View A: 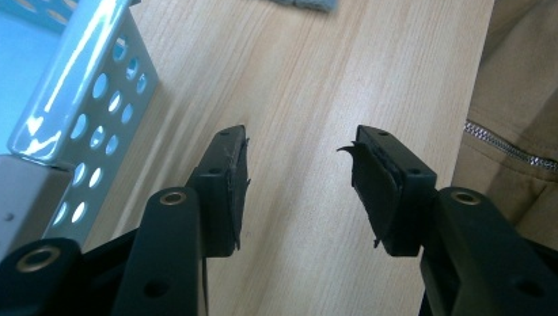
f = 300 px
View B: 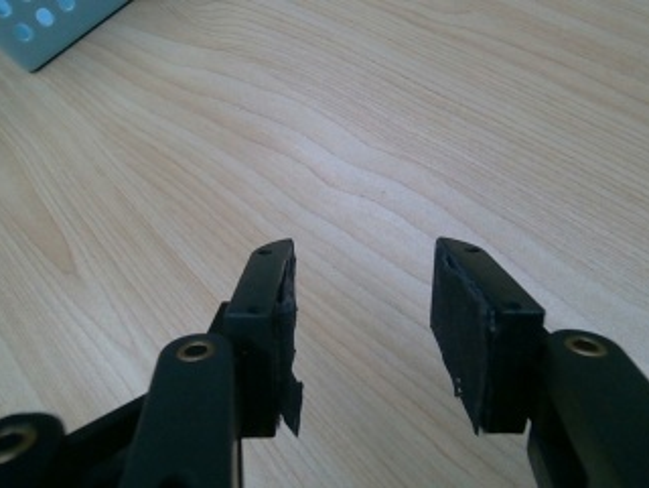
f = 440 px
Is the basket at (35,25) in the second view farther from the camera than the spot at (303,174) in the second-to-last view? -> Yes
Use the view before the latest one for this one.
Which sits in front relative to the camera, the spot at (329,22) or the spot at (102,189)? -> The spot at (102,189)
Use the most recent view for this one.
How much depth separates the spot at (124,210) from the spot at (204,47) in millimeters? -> 45 mm
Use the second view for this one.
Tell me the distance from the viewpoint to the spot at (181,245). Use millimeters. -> 196 mm
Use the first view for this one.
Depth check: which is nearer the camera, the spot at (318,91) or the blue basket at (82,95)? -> The blue basket at (82,95)
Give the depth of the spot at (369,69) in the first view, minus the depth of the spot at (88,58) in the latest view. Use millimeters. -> -91 mm
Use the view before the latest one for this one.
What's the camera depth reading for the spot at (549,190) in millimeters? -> 194 mm
